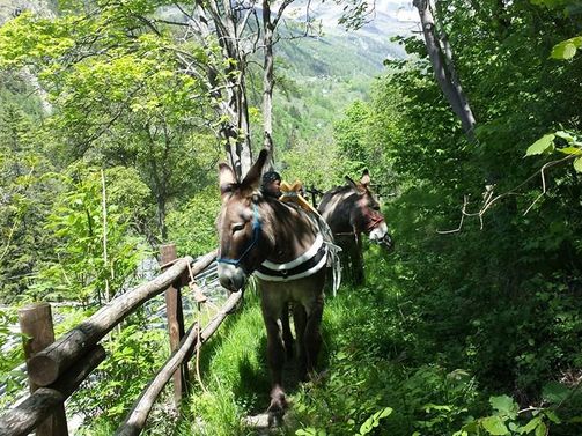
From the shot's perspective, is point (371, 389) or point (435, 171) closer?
point (371, 389)

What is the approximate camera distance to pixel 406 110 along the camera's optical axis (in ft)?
27.3

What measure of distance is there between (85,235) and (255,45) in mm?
7133

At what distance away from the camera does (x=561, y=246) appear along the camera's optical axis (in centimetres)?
396

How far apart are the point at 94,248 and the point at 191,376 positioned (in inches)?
61.9

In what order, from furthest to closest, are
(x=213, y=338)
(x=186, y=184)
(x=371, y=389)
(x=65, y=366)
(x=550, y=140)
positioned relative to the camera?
(x=186, y=184)
(x=213, y=338)
(x=371, y=389)
(x=65, y=366)
(x=550, y=140)

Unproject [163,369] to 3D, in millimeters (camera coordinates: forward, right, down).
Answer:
(3982, -1011, 1203)

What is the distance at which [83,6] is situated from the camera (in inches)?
441

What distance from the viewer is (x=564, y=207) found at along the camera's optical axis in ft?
11.8

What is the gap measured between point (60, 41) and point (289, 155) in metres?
49.0

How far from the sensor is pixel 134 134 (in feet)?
91.5

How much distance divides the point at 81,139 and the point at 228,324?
10456 millimetres

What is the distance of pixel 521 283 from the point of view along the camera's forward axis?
13.0 feet

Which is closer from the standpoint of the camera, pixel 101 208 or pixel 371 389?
pixel 371 389

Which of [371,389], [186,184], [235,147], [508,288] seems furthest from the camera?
[186,184]

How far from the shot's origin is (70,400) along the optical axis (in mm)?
4182

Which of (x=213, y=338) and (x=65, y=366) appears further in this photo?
(x=213, y=338)

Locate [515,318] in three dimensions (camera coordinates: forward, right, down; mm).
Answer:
(3649, 1595, 717)

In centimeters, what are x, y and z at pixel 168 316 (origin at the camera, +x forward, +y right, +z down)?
(487, -119, 95)

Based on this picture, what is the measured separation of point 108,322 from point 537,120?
3.06 meters

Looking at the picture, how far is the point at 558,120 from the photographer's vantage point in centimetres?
334

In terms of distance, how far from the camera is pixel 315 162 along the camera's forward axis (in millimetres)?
56581

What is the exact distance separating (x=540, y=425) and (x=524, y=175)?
2.72 metres
